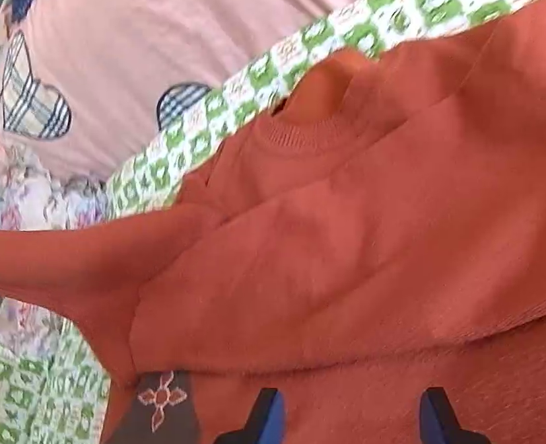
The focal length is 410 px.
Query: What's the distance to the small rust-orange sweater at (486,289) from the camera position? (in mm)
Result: 168 millimeters.
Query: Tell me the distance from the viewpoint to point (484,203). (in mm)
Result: 198 millimeters.
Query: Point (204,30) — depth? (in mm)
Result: 447 millimeters.
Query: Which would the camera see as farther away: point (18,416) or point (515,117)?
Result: Point (18,416).
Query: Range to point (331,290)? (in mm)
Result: 244 millimeters.
